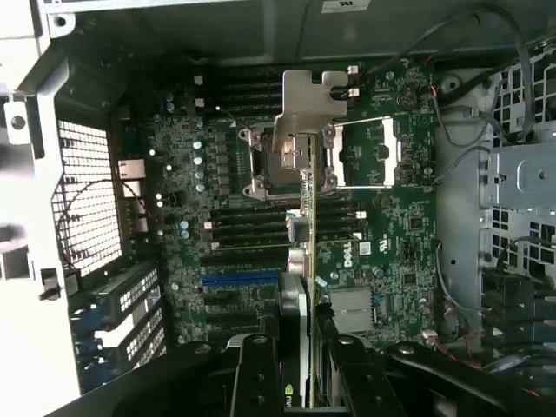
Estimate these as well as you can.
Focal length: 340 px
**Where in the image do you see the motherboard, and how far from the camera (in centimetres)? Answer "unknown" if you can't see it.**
(395, 248), 35.2 centimeters

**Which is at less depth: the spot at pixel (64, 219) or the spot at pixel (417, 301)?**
spot at pixel (64, 219)

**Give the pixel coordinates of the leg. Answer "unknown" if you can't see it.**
unknown

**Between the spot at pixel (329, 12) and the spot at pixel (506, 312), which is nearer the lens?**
spot at pixel (329, 12)

